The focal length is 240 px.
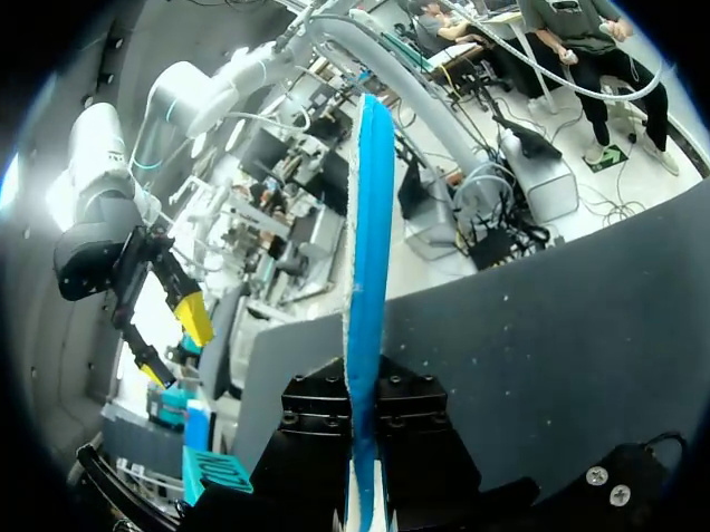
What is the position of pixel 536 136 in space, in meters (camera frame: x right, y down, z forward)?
(0.588, -0.433, 0.515)

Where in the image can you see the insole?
(367, 276)

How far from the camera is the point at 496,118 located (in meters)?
0.647

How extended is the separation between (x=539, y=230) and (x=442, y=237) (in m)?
0.430

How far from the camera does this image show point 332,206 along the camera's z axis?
7.493ft

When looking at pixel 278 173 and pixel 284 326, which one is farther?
pixel 278 173

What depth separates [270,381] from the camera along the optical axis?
1.505ft

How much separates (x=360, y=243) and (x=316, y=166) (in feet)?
7.369

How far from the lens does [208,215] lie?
1.193 m

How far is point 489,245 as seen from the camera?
0.886 meters

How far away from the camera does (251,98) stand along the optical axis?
4.445 metres

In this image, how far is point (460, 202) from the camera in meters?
0.834

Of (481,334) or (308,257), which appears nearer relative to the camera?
(481,334)

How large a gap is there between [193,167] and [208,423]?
5.229 meters

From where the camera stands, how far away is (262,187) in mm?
2593

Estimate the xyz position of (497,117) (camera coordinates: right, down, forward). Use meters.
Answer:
(0.528, -0.567, 0.640)

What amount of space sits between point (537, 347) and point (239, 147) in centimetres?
655.1
